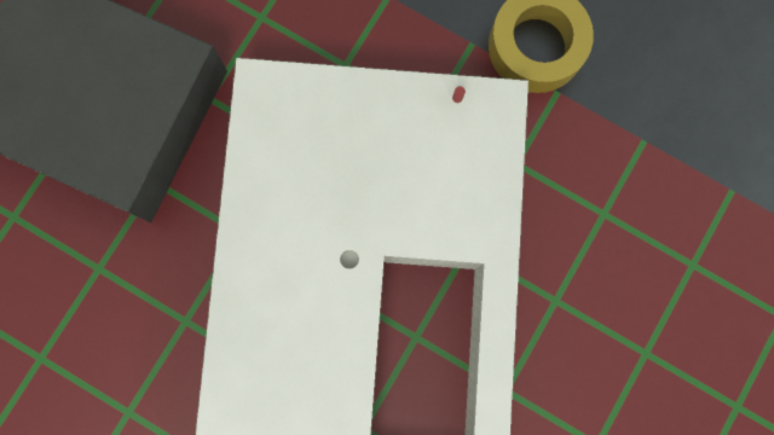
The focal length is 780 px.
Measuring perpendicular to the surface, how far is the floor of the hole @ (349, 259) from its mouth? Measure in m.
0.008 m
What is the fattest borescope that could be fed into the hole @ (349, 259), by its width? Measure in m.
0.009 m
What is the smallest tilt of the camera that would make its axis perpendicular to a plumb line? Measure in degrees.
82°
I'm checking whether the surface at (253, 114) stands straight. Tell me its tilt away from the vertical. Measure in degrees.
90°
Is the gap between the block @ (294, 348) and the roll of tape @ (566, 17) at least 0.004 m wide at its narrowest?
Yep
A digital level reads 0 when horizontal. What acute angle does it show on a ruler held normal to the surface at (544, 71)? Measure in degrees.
90°
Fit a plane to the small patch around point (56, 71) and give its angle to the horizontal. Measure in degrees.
0°
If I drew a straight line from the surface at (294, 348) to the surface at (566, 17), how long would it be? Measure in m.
0.224 m
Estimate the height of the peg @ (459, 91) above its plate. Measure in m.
0.011 m
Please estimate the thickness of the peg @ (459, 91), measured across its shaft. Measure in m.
0.005 m
